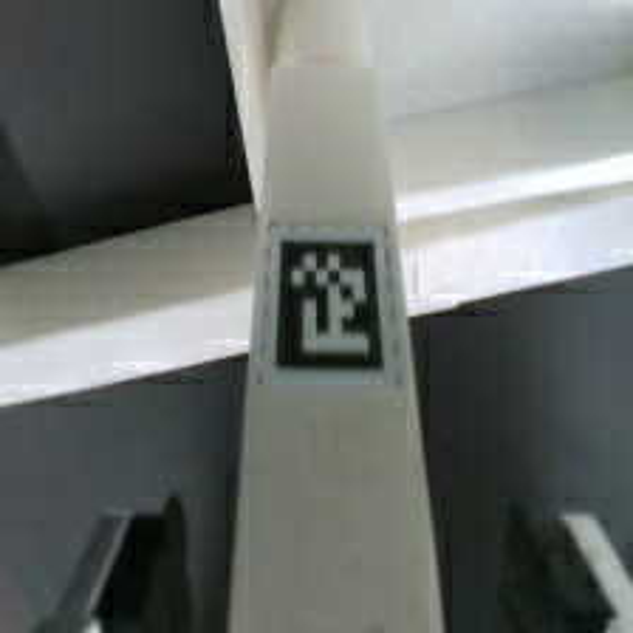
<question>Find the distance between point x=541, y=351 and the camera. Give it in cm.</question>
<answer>23.0 cm</answer>
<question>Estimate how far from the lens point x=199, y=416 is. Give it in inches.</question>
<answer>9.8 in</answer>
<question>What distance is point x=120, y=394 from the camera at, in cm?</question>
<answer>24.1 cm</answer>
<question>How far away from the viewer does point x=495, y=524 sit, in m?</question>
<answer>0.302 m</answer>
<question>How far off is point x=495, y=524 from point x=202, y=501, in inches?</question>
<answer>7.7 in</answer>
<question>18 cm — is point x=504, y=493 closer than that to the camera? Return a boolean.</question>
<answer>false</answer>
